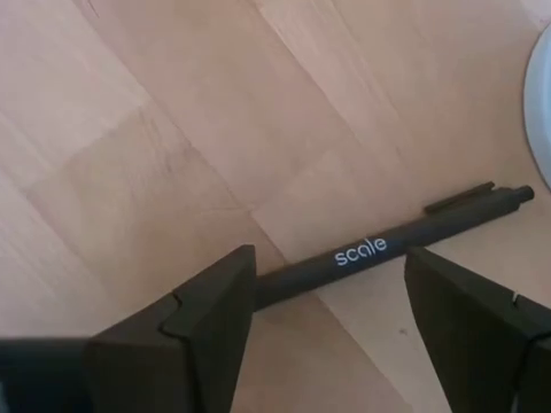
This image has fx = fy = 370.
(1) What's the distance from my viewpoint to the black pen at 394,243? I need it in m. A rough figure will do.
Solution: 0.12m
(2) Estimate the left/right move needed to align the gripper with the black pen at 394,243. I need it in m. A rough figure will do.
Solution: right: 0.02m
